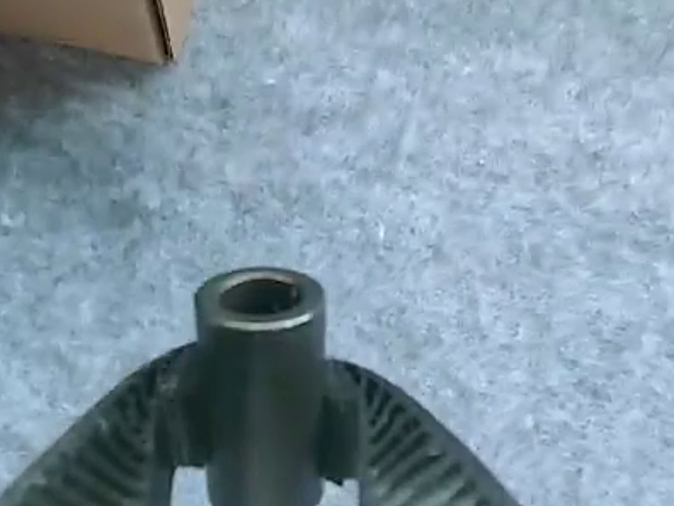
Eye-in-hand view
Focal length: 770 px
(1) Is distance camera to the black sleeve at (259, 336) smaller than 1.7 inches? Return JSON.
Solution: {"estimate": false}
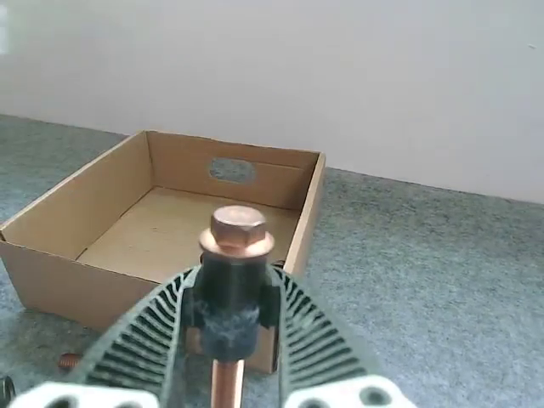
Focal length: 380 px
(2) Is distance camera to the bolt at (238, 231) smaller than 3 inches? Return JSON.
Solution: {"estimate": false}
